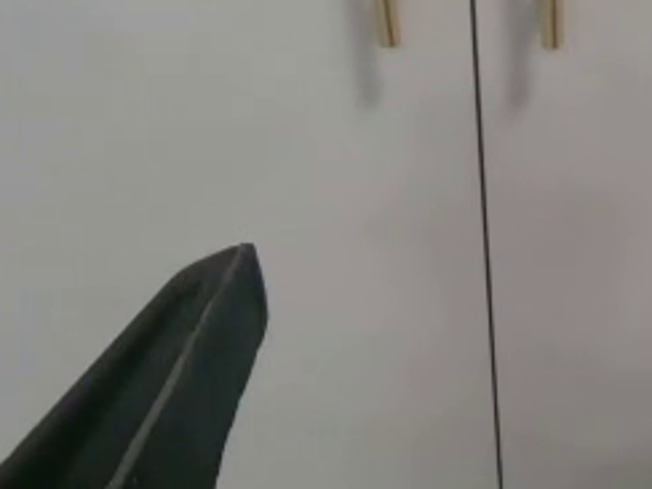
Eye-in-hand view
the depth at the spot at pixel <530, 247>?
around 46.7 cm
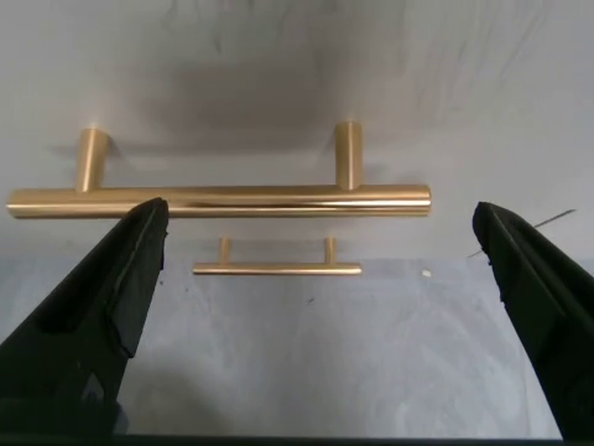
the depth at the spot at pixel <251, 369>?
around 52.8 cm
